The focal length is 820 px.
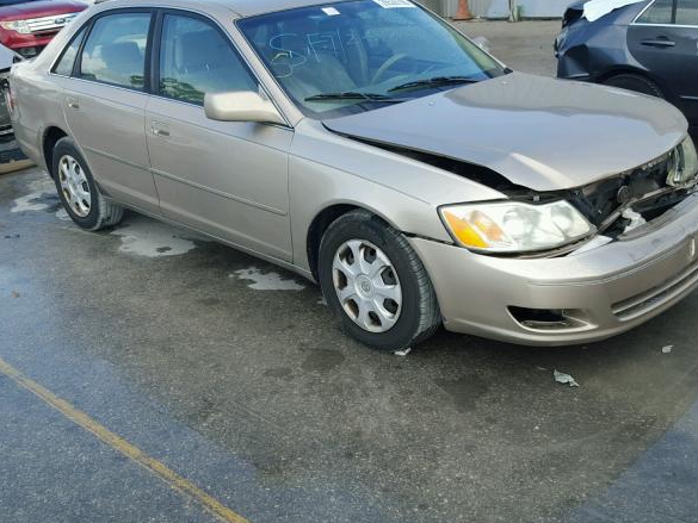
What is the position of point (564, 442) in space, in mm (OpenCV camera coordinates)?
(828, 695, 3145)

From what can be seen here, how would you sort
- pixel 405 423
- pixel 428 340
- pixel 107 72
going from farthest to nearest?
1. pixel 107 72
2. pixel 428 340
3. pixel 405 423

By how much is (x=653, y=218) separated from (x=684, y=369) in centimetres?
68

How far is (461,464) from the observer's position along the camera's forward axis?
3.08m

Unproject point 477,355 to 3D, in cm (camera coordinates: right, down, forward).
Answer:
(60, 44, 385)

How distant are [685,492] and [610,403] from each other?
610 millimetres

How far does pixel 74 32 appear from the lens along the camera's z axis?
18.4ft

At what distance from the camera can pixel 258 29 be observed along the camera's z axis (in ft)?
14.3

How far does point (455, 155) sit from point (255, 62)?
1301 mm

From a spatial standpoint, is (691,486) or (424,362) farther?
(424,362)

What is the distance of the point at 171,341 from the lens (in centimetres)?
424

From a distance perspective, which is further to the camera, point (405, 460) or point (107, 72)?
point (107, 72)

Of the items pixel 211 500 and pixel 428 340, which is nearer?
pixel 211 500

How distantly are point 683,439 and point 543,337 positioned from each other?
2.14 feet

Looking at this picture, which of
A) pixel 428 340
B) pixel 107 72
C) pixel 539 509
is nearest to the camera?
pixel 539 509

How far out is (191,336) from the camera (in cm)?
429

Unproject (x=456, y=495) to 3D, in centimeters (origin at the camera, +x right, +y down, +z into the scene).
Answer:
(38, 83, 291)

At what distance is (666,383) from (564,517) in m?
1.03

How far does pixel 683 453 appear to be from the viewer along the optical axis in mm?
3022

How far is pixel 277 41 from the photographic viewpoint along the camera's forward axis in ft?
14.2

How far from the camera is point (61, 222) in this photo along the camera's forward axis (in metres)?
6.32

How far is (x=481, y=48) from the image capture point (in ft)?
16.6

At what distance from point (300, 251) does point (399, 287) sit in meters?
0.70
